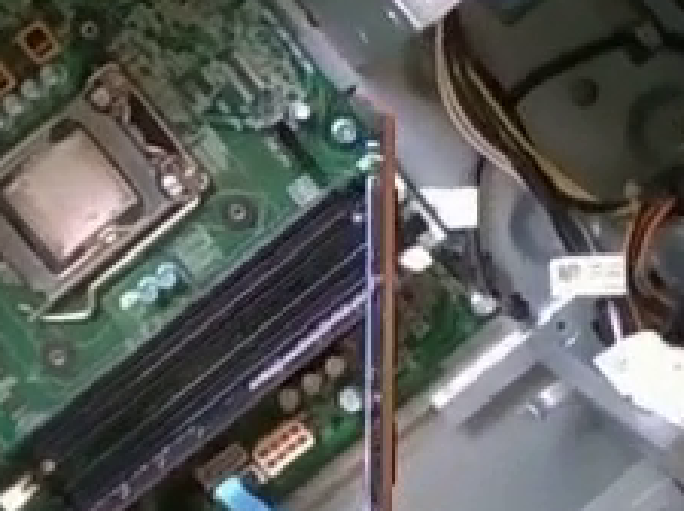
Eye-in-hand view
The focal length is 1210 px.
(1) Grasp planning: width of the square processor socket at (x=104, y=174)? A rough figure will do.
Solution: Roughly 66mm
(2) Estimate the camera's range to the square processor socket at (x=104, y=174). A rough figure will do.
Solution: Roughly 384mm
